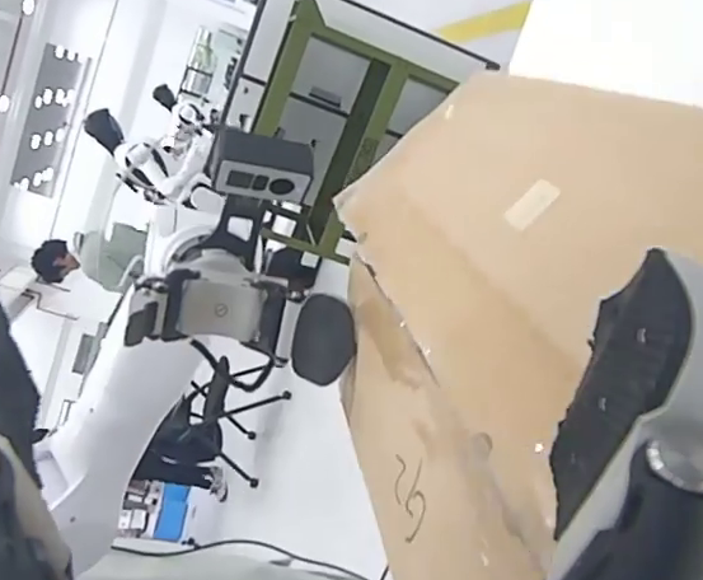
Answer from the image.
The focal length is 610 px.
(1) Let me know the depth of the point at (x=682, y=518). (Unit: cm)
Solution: 7
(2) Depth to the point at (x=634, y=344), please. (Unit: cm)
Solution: 9
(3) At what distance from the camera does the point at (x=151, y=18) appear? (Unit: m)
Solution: 6.02
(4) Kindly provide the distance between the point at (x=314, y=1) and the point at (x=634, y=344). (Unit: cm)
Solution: 167
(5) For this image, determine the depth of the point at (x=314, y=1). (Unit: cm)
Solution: 156
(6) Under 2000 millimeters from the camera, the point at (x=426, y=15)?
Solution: No.
